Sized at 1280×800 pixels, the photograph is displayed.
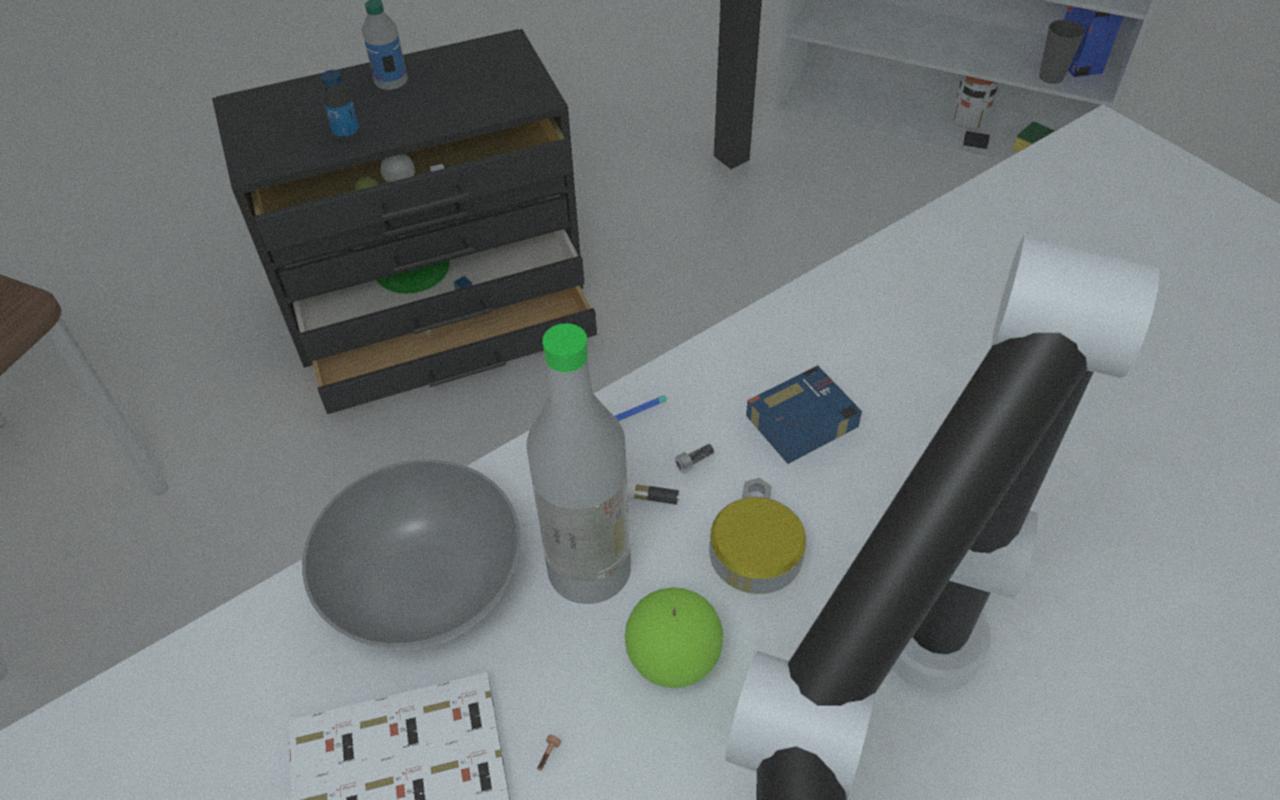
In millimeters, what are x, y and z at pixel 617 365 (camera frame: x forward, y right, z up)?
(2022, -43, 67)

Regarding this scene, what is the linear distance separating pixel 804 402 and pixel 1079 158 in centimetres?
56.4

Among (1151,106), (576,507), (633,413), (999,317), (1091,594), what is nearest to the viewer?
(999,317)

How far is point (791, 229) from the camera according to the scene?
226.3 centimetres

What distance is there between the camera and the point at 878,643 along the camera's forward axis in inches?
22.86

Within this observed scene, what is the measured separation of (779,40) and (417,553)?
2.153 m

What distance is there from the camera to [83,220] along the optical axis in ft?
7.627

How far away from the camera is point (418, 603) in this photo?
92.3cm

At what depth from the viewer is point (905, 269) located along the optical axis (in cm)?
118.6

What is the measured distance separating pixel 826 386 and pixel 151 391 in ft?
4.831

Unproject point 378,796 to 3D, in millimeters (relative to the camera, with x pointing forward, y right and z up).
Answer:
(802, -200, -303)

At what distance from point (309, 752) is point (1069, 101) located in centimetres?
226.8

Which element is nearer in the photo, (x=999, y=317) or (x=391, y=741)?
(x=999, y=317)

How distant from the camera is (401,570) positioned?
0.944 meters

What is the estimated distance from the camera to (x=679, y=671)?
2.709 ft

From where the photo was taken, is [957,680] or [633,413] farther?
[633,413]

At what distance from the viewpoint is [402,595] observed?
3.045ft
